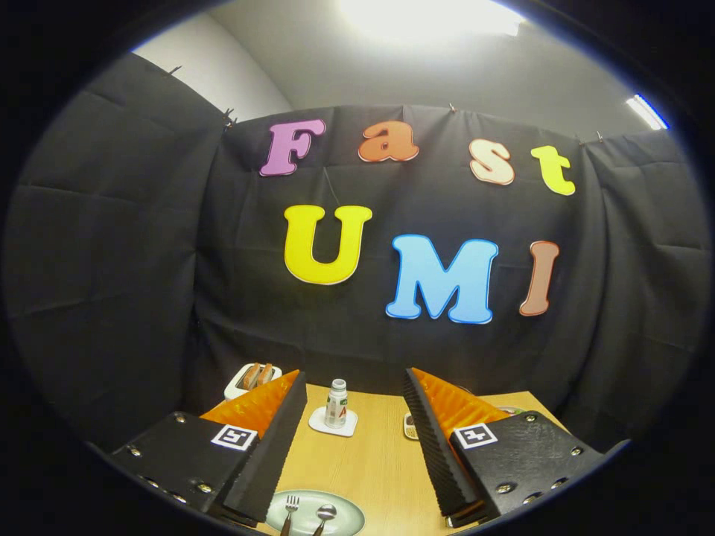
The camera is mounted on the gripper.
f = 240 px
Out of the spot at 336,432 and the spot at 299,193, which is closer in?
Measured from the camera, the closer of the spot at 336,432 and the spot at 299,193 is the spot at 336,432.
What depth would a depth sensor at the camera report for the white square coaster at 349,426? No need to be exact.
In camera coordinates, the white square coaster at 349,426 has a depth of 54 cm.
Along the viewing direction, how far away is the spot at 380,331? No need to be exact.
The spot at 380,331 is at a depth of 72 cm.
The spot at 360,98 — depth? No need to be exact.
In this image, the depth of the spot at 360,98 is roughly 130 cm.
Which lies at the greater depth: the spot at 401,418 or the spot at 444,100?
Looking at the spot at 401,418 and the spot at 444,100, the one further back is the spot at 444,100.
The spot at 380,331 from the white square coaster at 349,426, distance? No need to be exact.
The spot at 380,331 and the white square coaster at 349,426 are 35 cm apart.
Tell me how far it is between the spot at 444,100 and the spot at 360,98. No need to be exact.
Between the spot at 444,100 and the spot at 360,98, the distance is 60 cm.
